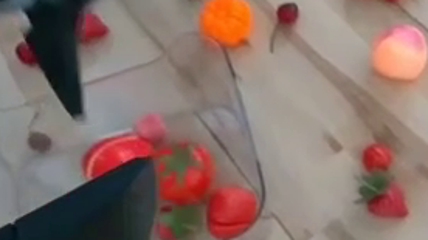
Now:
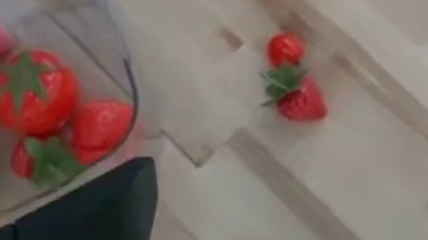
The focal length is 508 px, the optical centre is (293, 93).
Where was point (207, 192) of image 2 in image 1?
out of view
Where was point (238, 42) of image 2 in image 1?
[338, 147]
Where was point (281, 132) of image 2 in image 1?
[369, 226]
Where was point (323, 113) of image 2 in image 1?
[404, 214]
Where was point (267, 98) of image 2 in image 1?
[359, 196]
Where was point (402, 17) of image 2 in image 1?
out of view
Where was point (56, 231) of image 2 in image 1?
on the gripper
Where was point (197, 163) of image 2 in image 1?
out of view
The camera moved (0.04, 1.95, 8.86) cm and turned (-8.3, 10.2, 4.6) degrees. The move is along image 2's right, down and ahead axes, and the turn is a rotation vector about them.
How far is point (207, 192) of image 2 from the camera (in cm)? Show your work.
Match in image 1: out of view, so can't triangulate
Estimated depth ≈ 34.4 cm
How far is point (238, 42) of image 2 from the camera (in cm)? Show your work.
Match in image 1: (338, 147)
Lens distortion: small
With the camera's turn undone = (338, 147) rotated by (8.3, -10.2, -4.6) degrees = (248, 73)
Shift in y = 73 - 42 = 31 px
Pixels from centre = 73 - 93 = -20 px
Depth = (focal length × move down - pixels from centre × move ahead) / shift = (508 × 1.95 - (-20) × 8.86) / 31 = (990.6 - (-177.2)) / 31 = 1167.8 / 31 = 37.7 cm
